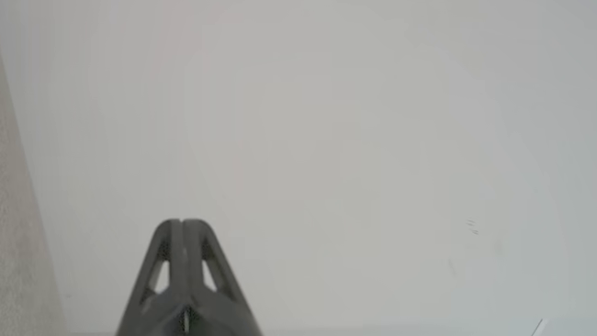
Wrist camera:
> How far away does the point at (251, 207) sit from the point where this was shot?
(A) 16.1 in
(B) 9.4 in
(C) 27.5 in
C
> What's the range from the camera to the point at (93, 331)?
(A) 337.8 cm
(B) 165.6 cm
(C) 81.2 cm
C
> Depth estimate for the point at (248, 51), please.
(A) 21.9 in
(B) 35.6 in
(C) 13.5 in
A
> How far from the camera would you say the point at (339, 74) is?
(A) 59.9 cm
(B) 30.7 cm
A
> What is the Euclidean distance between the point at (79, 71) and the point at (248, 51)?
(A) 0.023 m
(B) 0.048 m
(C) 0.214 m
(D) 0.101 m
C
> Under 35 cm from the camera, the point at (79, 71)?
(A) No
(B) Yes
A
